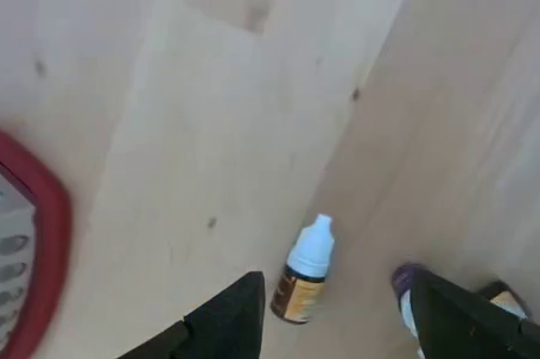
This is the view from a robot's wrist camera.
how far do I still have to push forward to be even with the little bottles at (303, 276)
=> 4.2 cm.
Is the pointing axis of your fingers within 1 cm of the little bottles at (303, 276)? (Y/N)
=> N.
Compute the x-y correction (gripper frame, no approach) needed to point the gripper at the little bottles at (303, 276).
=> 0.9 cm left / 2.1 cm down.
